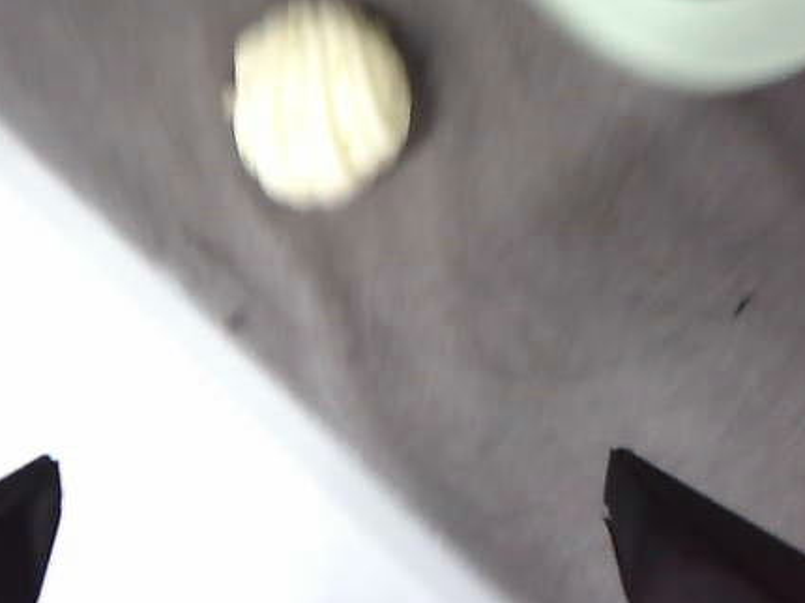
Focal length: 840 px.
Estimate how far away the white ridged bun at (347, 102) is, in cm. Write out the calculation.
Actual size ~ 5.2 cm
Edge pixels: (233, 102), (410, 102)
Size in the image = 410 - 233 = 177 px
Distance = focal length * actual size / size in the image = 840 * 5.2 / 177 = 24.7 cm
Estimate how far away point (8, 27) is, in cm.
27.4
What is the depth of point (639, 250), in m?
0.261
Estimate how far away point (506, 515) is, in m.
0.284
